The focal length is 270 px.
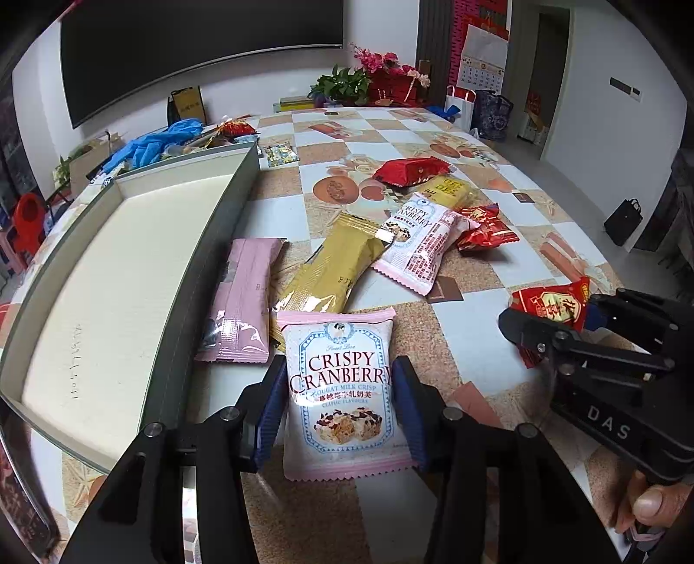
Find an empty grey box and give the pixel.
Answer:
[108,277]

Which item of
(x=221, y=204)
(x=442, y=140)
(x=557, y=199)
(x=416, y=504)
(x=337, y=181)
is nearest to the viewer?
(x=416, y=504)

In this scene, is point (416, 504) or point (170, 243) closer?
point (416, 504)

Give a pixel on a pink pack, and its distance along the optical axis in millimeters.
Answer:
(243,299), 135 millimeters

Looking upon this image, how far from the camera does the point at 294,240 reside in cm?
18.4

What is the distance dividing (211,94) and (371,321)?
5.618 feet

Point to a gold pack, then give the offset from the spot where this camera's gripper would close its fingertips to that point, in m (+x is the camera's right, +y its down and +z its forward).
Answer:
(334,269), offset (-0.003, -0.049, 0.016)

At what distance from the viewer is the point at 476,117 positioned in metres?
1.187

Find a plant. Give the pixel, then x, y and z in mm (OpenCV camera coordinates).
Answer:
[369,78], at (148, -1133, 1040)

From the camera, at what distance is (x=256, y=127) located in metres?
0.371

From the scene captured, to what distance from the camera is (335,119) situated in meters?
0.388

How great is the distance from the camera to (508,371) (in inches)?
4.81

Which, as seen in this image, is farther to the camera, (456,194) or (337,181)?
(337,181)

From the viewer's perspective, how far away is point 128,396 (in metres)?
0.105

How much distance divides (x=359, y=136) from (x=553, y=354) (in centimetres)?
35.8

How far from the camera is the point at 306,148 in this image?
29.5 cm

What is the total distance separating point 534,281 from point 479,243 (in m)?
0.059

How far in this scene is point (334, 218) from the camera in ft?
0.657

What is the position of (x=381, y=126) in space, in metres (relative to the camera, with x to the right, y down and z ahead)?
(0.066, -0.279, 0.370)

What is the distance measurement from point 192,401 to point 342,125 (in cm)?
42.1

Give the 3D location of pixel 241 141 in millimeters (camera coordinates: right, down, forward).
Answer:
(-132, -205, 293)
